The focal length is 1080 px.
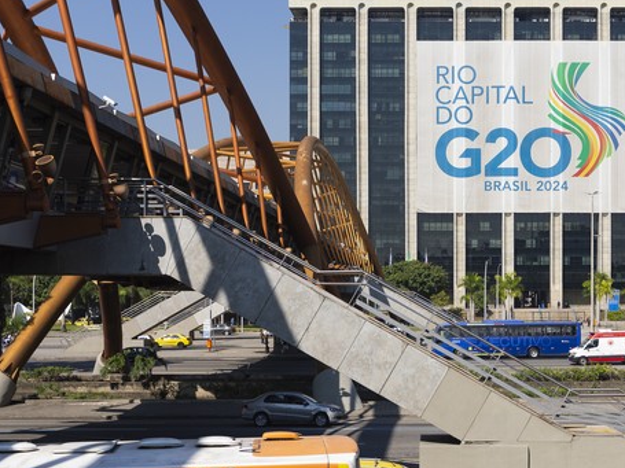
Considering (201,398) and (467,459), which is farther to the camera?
(201,398)

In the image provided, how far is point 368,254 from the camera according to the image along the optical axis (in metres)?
75.2

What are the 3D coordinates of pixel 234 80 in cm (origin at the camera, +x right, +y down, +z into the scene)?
(-255, -501, 3528)

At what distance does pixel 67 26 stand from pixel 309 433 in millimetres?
17452

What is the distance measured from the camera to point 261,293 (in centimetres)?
2311

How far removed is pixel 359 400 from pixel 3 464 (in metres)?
31.2

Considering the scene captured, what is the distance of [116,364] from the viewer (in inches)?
1949

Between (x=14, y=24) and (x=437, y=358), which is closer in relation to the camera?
(x=437, y=358)

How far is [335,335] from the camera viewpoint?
2226 cm

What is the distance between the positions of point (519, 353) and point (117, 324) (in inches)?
1272

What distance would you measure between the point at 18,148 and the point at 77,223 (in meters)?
2.98

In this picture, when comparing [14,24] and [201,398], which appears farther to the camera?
[201,398]

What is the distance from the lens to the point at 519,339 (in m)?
74.7

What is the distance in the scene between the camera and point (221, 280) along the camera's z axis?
23.7 metres

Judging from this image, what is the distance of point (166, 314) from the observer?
7407cm

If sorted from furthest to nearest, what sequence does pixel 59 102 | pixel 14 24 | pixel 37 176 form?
pixel 14 24 > pixel 59 102 > pixel 37 176

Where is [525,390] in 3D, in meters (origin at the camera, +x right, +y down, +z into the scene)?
(4.62, 3.40, 23.33)

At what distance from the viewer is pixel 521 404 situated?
20340mm

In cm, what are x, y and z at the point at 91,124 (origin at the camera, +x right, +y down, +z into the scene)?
(-467, -232, 2290)

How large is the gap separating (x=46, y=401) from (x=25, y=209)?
2817 cm

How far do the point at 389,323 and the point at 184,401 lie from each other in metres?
24.9

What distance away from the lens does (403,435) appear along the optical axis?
35.2m

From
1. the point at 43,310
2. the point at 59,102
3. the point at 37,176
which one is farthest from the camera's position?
the point at 43,310
